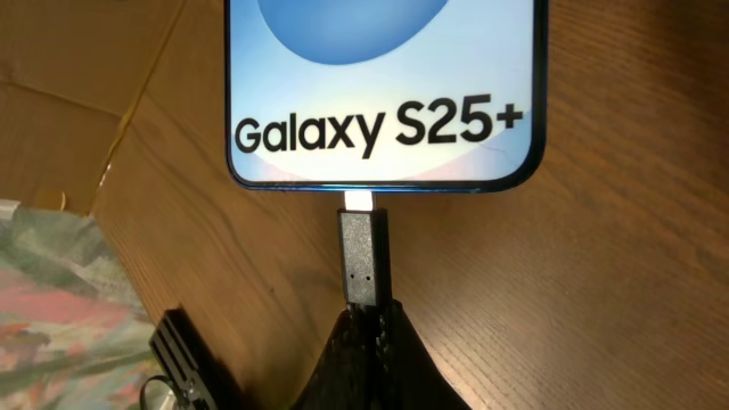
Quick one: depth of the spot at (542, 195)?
0.291m
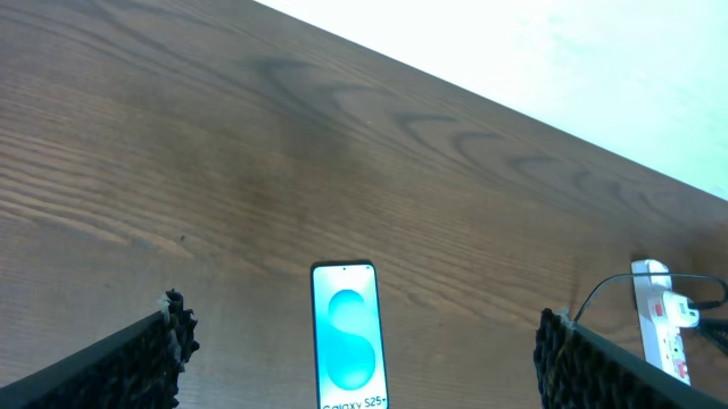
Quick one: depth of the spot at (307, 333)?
0.387m
